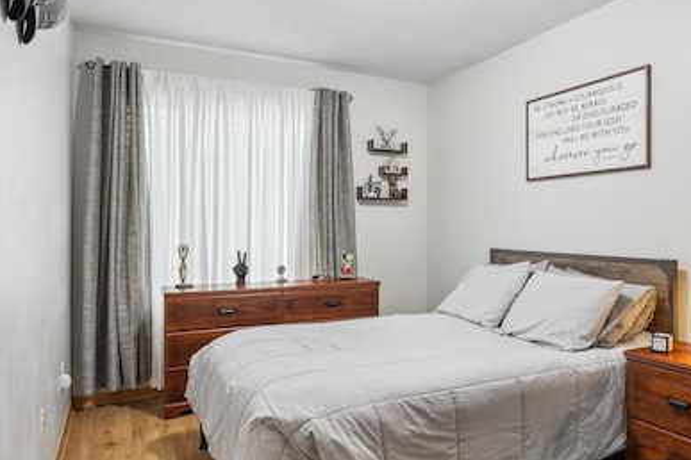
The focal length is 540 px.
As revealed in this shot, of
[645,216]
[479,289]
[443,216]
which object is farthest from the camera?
[443,216]

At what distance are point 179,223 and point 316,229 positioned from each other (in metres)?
1.02

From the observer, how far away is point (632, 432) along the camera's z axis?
2341mm

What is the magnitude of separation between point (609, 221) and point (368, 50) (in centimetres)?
217

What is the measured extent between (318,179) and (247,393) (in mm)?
2594

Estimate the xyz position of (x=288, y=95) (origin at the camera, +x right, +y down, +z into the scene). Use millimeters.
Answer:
(-432, -1066, 4385)

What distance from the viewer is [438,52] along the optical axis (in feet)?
13.3

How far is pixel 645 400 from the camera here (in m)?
2.28

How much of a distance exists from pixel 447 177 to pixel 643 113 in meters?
2.00

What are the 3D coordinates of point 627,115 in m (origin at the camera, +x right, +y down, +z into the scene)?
(1.61, -0.66, 2.93)

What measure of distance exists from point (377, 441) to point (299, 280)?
2514mm

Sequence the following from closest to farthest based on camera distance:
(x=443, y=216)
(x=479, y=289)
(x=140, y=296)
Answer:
(x=479, y=289) → (x=140, y=296) → (x=443, y=216)

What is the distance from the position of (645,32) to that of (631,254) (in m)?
1.23

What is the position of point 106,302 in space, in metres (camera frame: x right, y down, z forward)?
(-1.59, 0.49, 3.89)

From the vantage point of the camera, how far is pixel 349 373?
2.11 m

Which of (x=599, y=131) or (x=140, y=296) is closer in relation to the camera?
(x=599, y=131)

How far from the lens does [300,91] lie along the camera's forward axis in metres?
4.42

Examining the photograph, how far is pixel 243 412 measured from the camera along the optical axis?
201 cm

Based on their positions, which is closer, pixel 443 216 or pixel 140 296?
pixel 140 296

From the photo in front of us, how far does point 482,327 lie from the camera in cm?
308

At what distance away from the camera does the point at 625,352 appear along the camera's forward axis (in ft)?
7.96

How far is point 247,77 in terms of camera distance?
4361 millimetres
